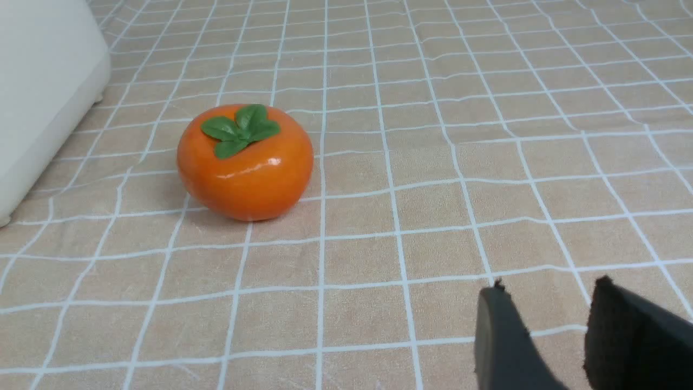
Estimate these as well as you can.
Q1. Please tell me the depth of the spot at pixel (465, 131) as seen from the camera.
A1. 15.1 inches from the camera.

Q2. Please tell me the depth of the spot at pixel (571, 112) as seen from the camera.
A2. 15.3 inches from the camera.

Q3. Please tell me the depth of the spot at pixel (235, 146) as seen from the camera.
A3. 11.7 inches from the camera.

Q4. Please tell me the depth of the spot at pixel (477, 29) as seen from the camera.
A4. 20.3 inches from the camera.

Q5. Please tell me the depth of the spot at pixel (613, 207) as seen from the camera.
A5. 12.0 inches from the camera.

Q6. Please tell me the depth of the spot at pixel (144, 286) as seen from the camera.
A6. 11.4 inches from the camera.

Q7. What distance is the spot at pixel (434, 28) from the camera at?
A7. Somewhere near 20.8 inches.

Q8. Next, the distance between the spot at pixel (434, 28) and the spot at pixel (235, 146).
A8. They're about 12.5 inches apart.

